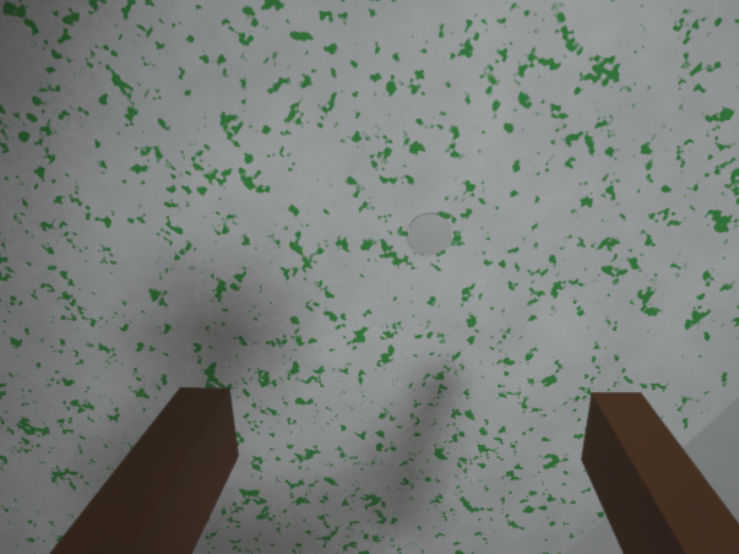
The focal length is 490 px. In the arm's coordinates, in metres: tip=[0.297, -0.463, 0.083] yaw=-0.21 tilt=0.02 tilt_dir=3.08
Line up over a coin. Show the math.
Coin: at (429, 233)
Spot straight below the gripper: (418, 253)
Gap right in the image ≈ 0.006 m
Gap up in the image ≈ 0.011 m
Image right, in the arm's axes = (cos(yaw), sin(yaw)) = (cos(-0.21), sin(-0.21)) = (0.978, -0.208)
Image up, in the arm's axes = (-sin(yaw), cos(yaw)) = (0.208, 0.978)
Move = gap right × image right + gap up × image up = 0.006 × (0.978, -0.208) + 0.011 × (0.208, 0.978) = (0.008, 0.010) m
Goal = tip + move = (0.297, -0.463) + (0.008, 0.010) = (0.305, -0.453) m
Distance to move = √(0.008² + 0.010²) = 0.013 m
Lined up before moving (within 0.02 m)? 0.013 < 0.02, so yes
